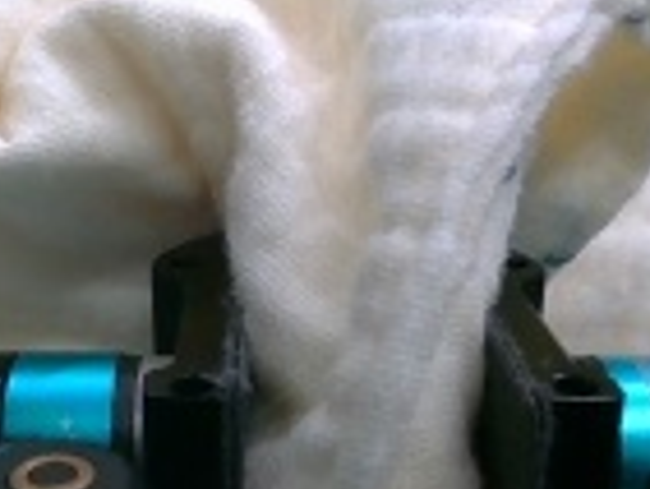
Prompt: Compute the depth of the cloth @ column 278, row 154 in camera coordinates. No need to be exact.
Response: About 4 inches

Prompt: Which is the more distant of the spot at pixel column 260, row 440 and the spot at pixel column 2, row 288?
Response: The spot at pixel column 2, row 288

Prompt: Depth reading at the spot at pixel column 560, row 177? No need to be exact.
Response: About 5 inches

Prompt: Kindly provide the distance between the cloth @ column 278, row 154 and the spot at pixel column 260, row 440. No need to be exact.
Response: About 1 inch

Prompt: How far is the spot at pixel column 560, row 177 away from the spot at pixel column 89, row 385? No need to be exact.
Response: About 3 inches

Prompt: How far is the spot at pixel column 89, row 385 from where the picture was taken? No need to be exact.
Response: About 3 inches

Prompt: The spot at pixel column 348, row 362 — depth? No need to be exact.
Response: About 3 inches

